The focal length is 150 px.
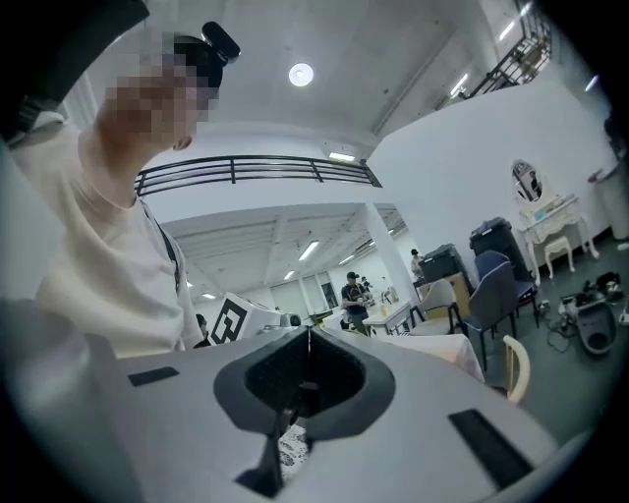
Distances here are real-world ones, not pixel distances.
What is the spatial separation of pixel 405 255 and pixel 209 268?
591.2cm

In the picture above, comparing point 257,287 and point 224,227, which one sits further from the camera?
point 257,287

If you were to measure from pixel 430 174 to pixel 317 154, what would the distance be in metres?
2.54

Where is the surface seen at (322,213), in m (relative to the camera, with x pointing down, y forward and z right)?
(-0.841, 2.915, 0.274)

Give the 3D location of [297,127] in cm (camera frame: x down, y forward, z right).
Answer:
(-327.2, 308.5, -30.2)

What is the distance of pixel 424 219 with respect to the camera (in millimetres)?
2332

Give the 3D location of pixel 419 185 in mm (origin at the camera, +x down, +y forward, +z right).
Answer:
(-1312, 2246, 2050)

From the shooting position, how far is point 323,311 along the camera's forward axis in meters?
5.70

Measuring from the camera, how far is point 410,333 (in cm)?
120.7

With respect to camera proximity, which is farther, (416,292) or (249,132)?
(249,132)

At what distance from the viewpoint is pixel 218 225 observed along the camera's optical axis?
2.10 meters

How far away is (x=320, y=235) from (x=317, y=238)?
5.65 inches

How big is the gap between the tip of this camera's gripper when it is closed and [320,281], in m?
6.11

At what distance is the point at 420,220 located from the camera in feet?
7.89

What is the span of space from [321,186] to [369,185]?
1467 mm

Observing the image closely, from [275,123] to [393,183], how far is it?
10.234 ft

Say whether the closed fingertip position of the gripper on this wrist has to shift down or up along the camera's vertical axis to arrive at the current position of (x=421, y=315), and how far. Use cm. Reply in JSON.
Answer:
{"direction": "down", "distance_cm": 59.0}

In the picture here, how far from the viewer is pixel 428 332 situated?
102.6cm

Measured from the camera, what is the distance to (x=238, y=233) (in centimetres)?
246.7

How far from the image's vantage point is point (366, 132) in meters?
4.38

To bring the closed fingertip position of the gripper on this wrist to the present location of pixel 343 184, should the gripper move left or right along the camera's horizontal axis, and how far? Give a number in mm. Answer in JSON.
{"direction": "right", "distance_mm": 640}

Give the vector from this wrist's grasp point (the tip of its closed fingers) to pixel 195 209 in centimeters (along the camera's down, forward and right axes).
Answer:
(-60.0, 136.9, -135.2)

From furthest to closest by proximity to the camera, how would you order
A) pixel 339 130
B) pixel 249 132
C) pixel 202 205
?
pixel 339 130
pixel 249 132
pixel 202 205

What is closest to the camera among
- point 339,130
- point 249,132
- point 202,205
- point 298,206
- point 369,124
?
point 202,205

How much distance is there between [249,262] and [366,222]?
9.761ft

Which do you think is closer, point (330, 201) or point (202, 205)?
point (202, 205)

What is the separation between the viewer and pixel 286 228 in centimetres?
294.9
